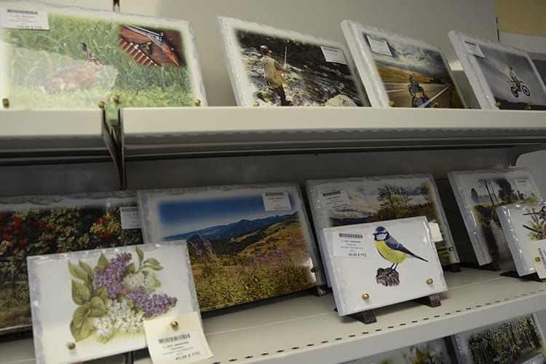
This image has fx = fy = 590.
<question>length the printed price tag at column 352, row 245 please
Answer in inches.</question>
<answer>My estimate is 2.4 inches.</answer>
<question>How far off is the printed price tag at column 352, row 245 from whoever took this picture? Answer in inches.</question>
<answer>The depth is 32.7 inches.</answer>
